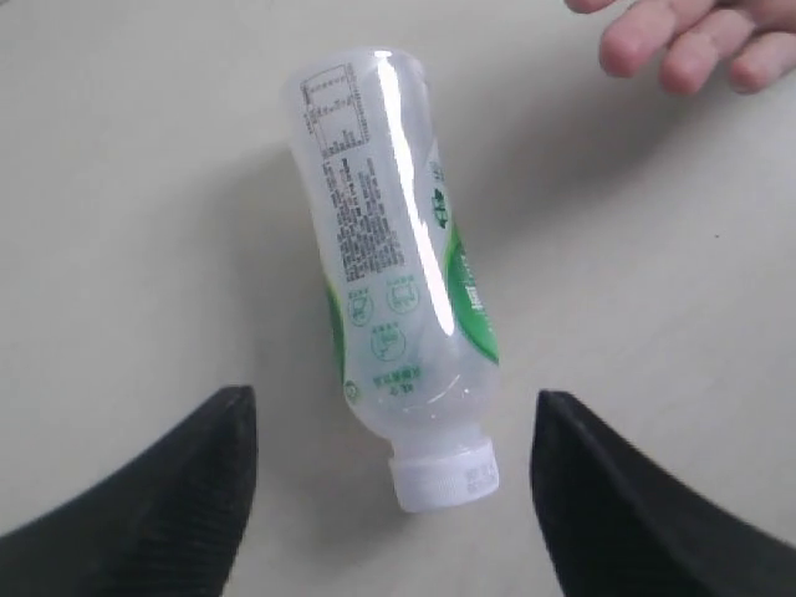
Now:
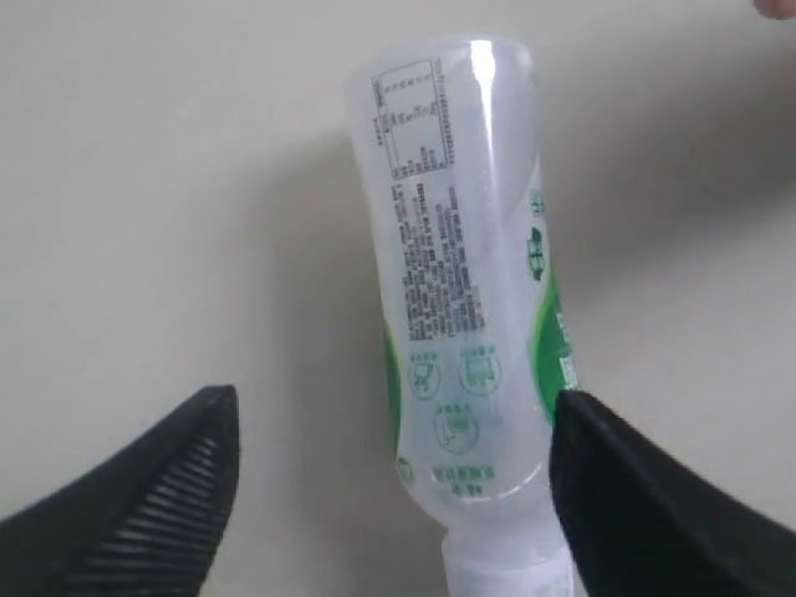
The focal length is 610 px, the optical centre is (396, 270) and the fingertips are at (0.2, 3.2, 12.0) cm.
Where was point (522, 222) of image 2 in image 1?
[426, 183]
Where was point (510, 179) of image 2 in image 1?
[413, 151]
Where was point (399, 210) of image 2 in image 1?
[330, 182]
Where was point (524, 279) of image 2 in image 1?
[431, 225]
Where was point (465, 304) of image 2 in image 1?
[387, 245]
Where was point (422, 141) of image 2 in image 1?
[343, 126]
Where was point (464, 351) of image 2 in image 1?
[389, 281]
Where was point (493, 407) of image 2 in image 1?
[416, 321]
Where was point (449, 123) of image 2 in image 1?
[363, 111]
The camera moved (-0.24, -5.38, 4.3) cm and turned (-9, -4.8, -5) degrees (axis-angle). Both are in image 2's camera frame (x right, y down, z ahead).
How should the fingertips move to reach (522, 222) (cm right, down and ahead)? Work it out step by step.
Same point in image 1: (426, 183)
Lens distortion: small
Without the rotation = (426, 183) rotated by (9, 4.8, 5) degrees = (492, 86)
Shift in y = 86 − 222 = -136 px
Pixels from centre = 86 − 270 = -184 px
Depth = (focal length × move down − pixels from centre × move ahead) ÷ shift = (610 × (-5.38) − (-184) × 4.3) ÷ (-136) = (-3281.8 − (-791.2)) ÷ (-136) = -2490.6 ÷ (-136) = 18.3 cm
Right of the camera = (x − centre x) × depth ÷ focal length = (522 − 396) × 18.3 ÷ 610 = 3.8 cm
Down from the camera = (y − centre y) × depth ÷ focal length = (222 − 270) × 18.3 ÷ 610 = -1.4 cm
Offset = (right, down, depth) − fingertips = (3.8, -1.4, 18.3) − (0.2, 3.2, 12.0) = (3.6, -4.6, 6.3) cm
Between the fingers? no
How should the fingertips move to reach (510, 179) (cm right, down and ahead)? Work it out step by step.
Same point in image 1: (413, 151)
Lens distortion: small
Without the rotation = (413, 151) rotated by (9, 4.8, 5) degrees = (482, 51)
Shift in y = 51 − 179 = -128 px
Pixels from centre = 51 − 270 = -219 px
Depth = (focal length × move down − pixels from centre × move ahead) ÷ shift = (610 × (-5.38) − (-219) × 4.3) ÷ (-128) = (-3281.8 − (-941.7)) ÷ (-128) = -2340.1 ÷ (-128) = 18.3 cm
Right of the camera = (x − centre x) × depth ÷ focal length = (510 − 396) × 18.3 ÷ 610 = 3.4 cm
Down from the camera = (y − centre y) × depth ÷ focal length = (179 − 270) × 18.3 ÷ 610 = -2.7 cm
Offset = (right, down, depth) − fingertips = (3.4, -2.7, 18.3) − (0.2, 3.2, 12.0) = (3.2, -5.9, 6.3) cm
Between the fingers? no
